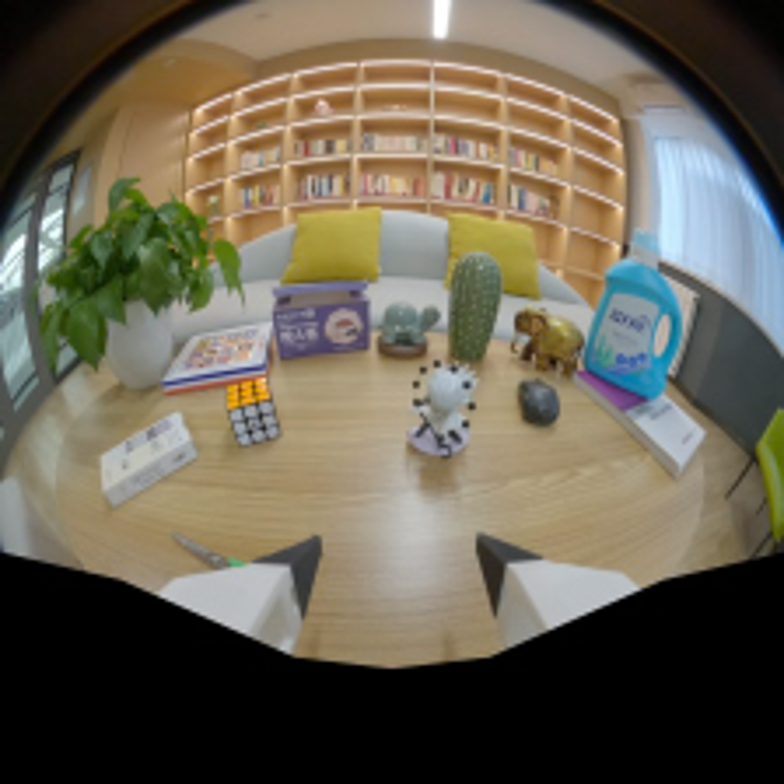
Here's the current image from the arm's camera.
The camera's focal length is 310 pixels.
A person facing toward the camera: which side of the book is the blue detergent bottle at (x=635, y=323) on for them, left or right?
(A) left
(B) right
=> A
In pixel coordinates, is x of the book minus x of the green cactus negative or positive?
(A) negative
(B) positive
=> A
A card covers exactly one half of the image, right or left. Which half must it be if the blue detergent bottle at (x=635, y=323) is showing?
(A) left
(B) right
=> A
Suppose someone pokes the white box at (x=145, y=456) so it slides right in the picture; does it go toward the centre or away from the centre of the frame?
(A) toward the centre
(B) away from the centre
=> A
